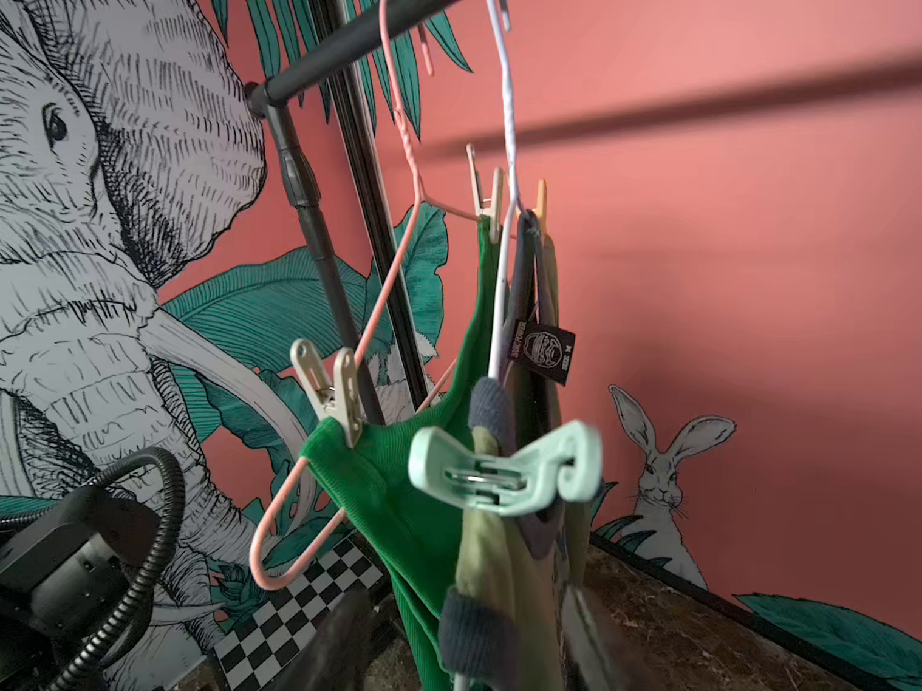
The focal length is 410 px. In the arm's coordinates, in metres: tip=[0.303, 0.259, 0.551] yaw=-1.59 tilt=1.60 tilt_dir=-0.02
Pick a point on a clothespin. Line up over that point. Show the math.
Clothespin: at (341, 401)
Where the gripper would land: (475, 673)
Error right in the image ≈ -0.056 m
Error up in the image ≈ 0.100 m
Image right, in the arm's axes = (cos(yaw), sin(yaw)) = (cos(-1.59), sin(-1.59)) = (-0.019, -1.000)
Image up, in the arm's axes = (-sin(yaw), cos(yaw)) = (1.000, -0.019)
Move = error right · image right + error up · image up = -0.056 · (-0.019, -1.000) + 0.100 · (1.000, -0.019) = (0.101, 0.054) m
Target = tip + move = (0.303, 0.259) + (0.101, 0.054) = (0.404, 0.313) m
Length of the move = √(0.101² + 0.054²) = 0.115 m
Lined up to begin with (within 0.02 m)? 0.115 ≥ 0.02, so no
